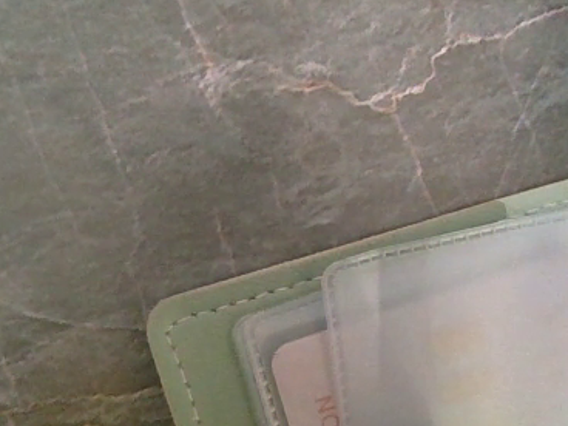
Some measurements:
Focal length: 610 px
### Where along the depth axis is the spot at (457, 422), counting from the camera in millimeters? Number only.
97

### How far does the spot at (419, 351) lie from the point of view of this shot in millimeters? Number only.
96

### need distance the spot at (377, 311) to the spot at (457, 422)
Answer in millimeters. Number only.
23

